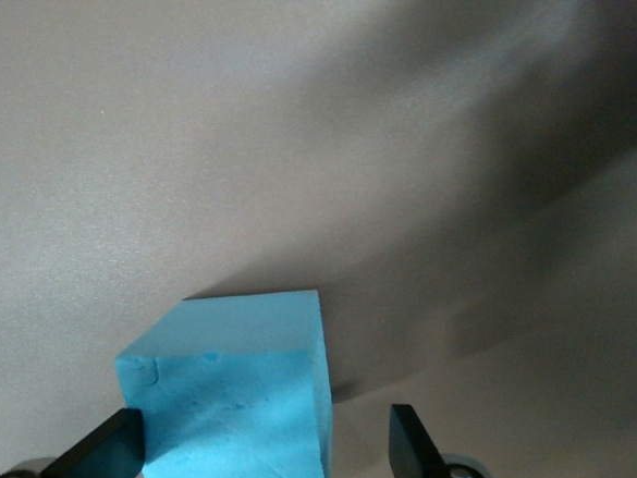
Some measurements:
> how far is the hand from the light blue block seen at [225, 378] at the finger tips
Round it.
Around 5 centimetres to the light blue block seen at [225, 378].
